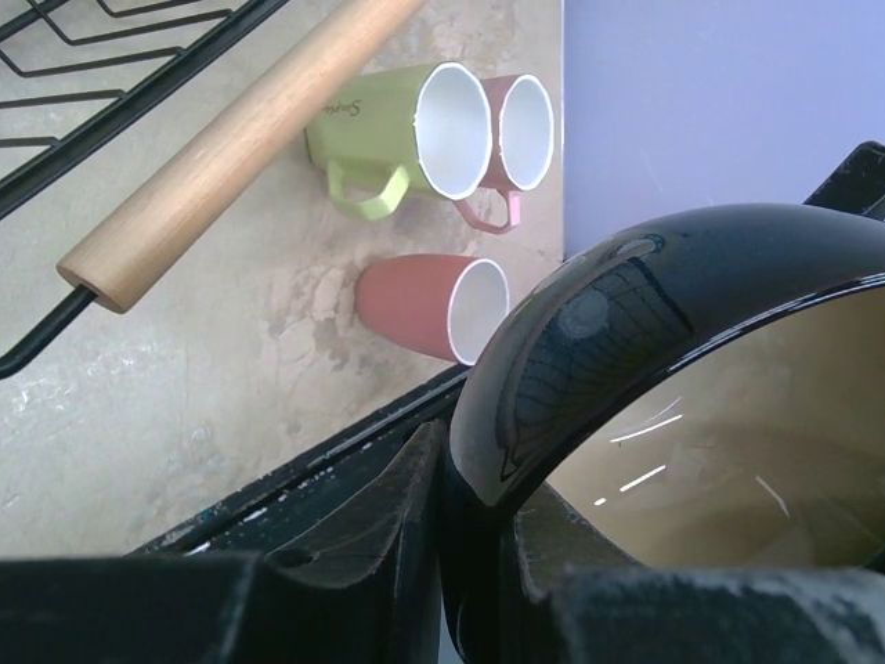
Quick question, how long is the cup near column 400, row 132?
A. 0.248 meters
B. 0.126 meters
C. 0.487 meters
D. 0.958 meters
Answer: B. 0.126 meters
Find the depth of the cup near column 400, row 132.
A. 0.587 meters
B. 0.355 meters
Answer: B. 0.355 meters
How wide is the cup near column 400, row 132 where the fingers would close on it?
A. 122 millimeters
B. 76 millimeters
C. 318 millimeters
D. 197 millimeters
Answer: B. 76 millimeters
